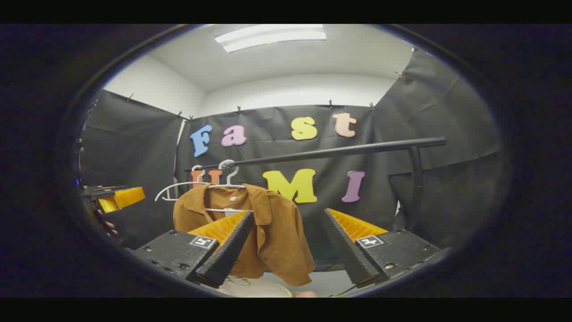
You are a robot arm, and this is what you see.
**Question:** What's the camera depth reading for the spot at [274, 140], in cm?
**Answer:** ~127.7 centimeters

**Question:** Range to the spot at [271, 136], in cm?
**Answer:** ~129.7 centimeters

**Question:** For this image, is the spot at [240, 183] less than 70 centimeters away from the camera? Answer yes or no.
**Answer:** no

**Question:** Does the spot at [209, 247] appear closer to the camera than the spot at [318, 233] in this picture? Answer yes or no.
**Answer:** yes

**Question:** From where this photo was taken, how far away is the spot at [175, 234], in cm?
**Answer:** ~7.8 centimeters

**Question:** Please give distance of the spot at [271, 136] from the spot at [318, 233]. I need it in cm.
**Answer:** ~101.6 centimeters

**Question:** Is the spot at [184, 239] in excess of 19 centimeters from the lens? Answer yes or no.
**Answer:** no

